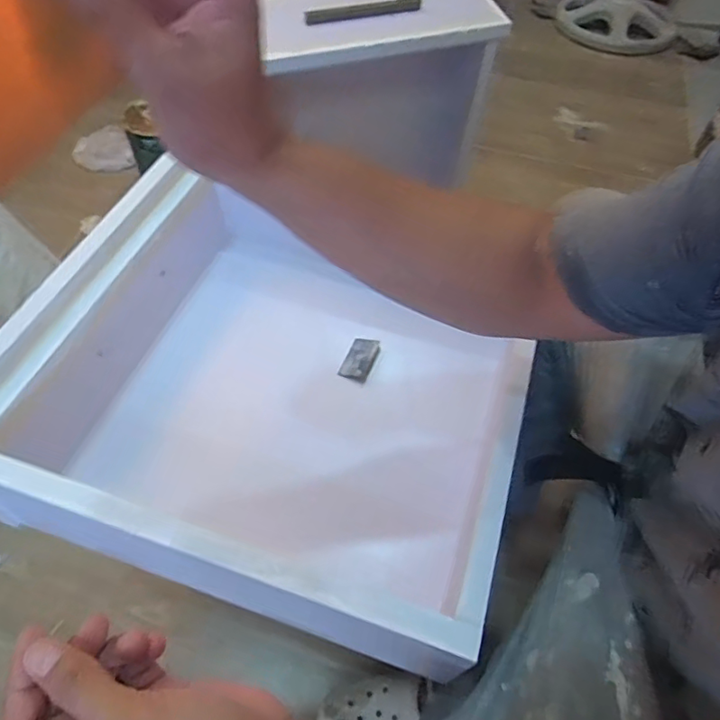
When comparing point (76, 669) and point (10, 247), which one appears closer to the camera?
point (76, 669)

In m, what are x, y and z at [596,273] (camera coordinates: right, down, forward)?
(0.148, -0.054, 0.339)

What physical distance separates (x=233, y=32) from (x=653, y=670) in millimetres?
483

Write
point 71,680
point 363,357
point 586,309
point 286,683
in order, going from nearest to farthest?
point 71,680 < point 586,309 < point 363,357 < point 286,683

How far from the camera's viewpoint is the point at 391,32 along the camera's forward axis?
2.927ft

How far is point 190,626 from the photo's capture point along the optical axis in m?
0.80

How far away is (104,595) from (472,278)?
2.497 feet

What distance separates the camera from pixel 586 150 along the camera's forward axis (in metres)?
1.53

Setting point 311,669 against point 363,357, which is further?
point 311,669

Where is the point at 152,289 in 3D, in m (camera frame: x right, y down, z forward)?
(-0.250, -0.085, 0.654)

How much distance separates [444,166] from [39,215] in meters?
1.02

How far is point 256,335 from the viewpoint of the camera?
68.2 cm

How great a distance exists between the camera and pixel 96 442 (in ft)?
1.88

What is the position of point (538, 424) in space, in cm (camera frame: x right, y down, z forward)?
(25.1, 9.1, 76.5)

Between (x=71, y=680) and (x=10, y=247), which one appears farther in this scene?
(x=10, y=247)

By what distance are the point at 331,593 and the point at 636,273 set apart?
0.965 ft

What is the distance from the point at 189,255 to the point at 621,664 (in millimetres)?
602

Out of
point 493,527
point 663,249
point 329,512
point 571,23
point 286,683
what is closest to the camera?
point 663,249

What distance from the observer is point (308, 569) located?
1.734 ft

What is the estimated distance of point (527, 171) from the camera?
4.743 feet

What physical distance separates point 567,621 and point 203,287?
1.747 ft

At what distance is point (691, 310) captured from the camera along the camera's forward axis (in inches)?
12.33

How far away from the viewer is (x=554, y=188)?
4.611ft
